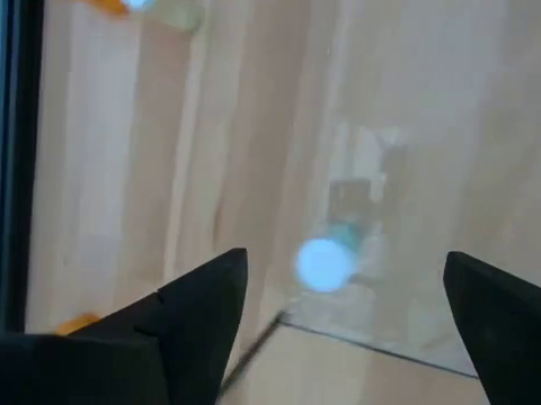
Check the distance from my fingertips to the white cap located at <325, 258>. Tell me briefly.
=> Approximately 6.6 cm.
